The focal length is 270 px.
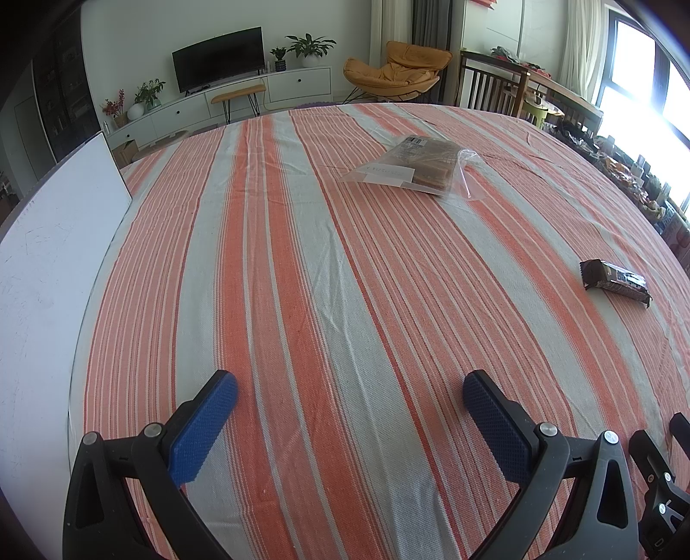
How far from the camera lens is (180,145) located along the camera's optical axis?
12.30 inches

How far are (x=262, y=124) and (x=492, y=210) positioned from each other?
0.33m

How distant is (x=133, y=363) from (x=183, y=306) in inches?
1.89

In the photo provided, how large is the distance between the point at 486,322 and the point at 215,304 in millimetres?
149

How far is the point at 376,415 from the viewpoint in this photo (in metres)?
0.10

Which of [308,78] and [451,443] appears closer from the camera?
[451,443]

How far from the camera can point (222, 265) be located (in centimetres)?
15.4

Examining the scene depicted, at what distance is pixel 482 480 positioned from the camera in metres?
0.08

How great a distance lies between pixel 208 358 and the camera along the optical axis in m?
0.12

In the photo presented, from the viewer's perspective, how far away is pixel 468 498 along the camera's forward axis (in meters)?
0.08

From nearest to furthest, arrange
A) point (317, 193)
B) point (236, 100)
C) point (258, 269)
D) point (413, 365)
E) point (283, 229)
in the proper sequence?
point (413, 365)
point (258, 269)
point (283, 229)
point (317, 193)
point (236, 100)

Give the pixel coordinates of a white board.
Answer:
[48,275]

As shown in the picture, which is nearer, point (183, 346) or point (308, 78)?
point (183, 346)

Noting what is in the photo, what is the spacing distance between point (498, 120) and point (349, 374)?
58.3cm

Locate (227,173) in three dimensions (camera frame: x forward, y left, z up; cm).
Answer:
(22.8, 12.3, 12.4)

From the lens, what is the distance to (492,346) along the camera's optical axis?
0.12 m

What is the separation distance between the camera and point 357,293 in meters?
0.14

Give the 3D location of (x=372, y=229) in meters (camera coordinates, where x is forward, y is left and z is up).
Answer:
(0.170, -0.016, 0.043)
